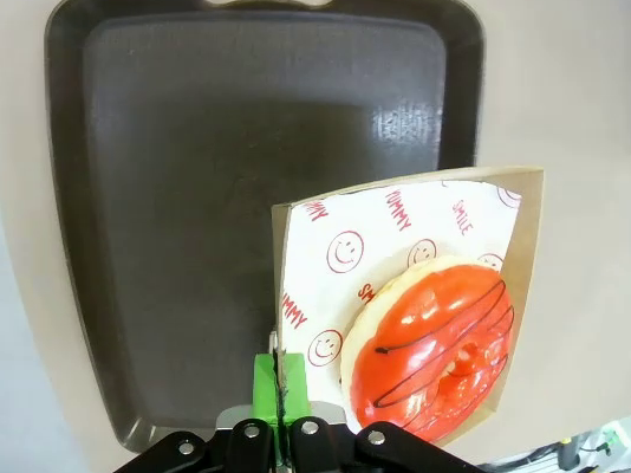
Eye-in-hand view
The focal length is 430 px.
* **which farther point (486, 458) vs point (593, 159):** Point (486, 458).
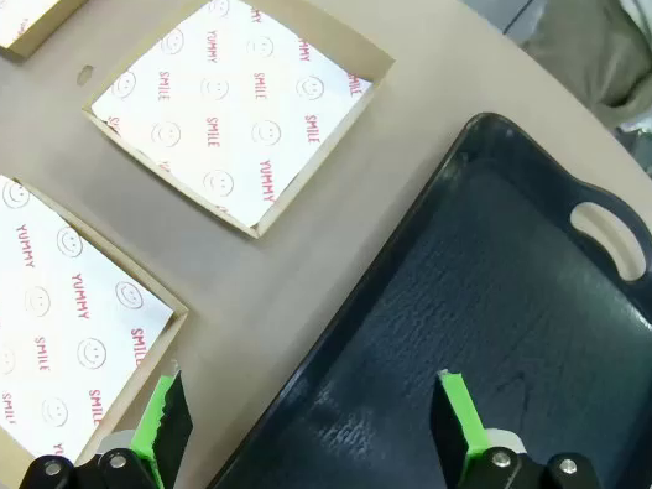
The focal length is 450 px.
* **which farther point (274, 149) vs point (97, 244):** Point (274, 149).
